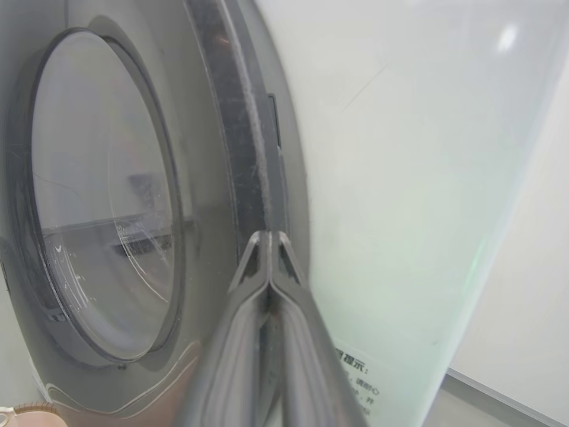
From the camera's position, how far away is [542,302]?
23.30 inches

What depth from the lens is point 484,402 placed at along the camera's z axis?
0.703 meters

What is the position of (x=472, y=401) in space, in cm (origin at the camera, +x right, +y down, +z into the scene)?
(46.7, 46.4, 70.4)

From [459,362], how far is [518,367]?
115mm

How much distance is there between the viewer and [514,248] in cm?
60.7

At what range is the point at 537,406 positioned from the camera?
0.624 metres

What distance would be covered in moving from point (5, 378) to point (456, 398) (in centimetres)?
101.6

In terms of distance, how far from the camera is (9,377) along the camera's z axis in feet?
1.636

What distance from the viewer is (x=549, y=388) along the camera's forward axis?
60.2cm

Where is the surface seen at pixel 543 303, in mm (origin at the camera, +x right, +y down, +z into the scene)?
(517, 180, 590)

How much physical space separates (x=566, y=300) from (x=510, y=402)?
28.8cm

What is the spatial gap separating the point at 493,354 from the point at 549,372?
10.2 cm

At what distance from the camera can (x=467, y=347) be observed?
67.8 cm

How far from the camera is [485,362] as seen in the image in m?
0.660

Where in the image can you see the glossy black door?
(105,196)
